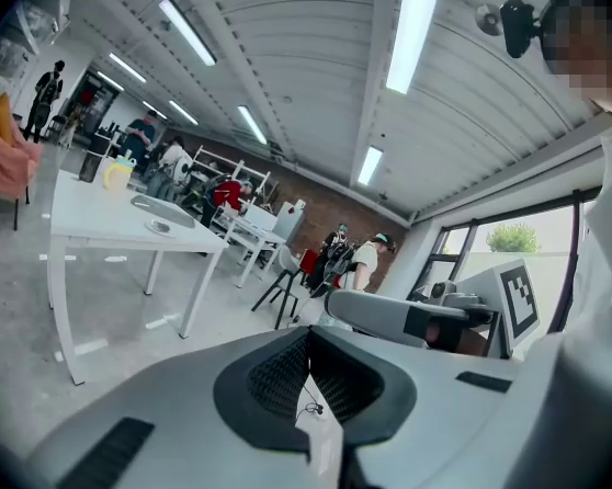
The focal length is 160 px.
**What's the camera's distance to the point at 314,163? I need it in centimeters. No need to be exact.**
412 centimeters

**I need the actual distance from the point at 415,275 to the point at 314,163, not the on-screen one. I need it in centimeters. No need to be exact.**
360 centimeters

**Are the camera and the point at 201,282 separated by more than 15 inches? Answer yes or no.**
yes

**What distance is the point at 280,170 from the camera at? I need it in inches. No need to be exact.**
175 inches

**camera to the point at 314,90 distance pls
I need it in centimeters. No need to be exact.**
183 centimeters

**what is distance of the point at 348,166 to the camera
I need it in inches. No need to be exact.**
136 inches

